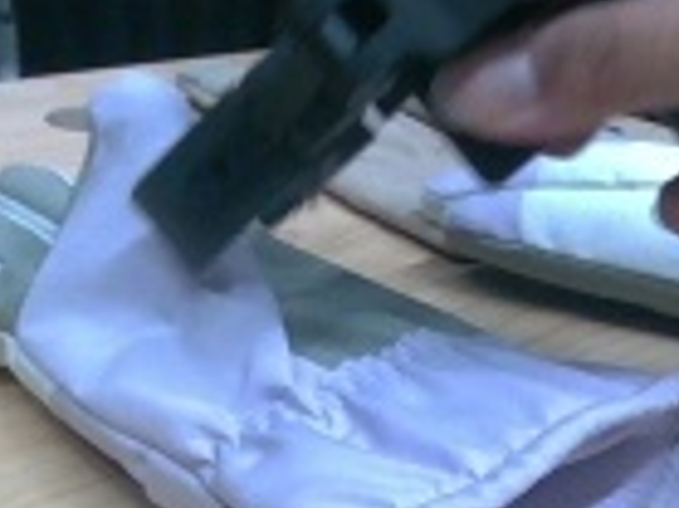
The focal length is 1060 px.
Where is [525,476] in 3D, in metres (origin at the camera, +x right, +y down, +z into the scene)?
(0.033, 0.040, 0.187)

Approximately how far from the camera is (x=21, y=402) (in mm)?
268

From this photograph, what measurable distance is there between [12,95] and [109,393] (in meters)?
0.360

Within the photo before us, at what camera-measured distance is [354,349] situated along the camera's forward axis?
0.770 feet

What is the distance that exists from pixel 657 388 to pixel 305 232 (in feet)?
0.643

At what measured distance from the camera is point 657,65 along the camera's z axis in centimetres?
19.4

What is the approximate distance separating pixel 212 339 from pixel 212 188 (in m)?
0.033

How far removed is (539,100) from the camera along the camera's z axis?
0.206 meters

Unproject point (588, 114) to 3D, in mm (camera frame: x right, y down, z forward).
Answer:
(48, -26, 205)

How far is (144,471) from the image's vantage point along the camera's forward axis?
0.213 metres

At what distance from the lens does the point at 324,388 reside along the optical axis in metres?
0.218

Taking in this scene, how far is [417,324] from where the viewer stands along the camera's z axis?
9.81 inches

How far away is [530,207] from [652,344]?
0.190 ft

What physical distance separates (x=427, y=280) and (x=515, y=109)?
15.5 centimetres

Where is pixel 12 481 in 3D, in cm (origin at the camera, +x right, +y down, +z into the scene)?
(-7.4, 5.1, 23.6)

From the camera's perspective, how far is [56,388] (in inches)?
9.46

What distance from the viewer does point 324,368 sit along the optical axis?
0.225 m
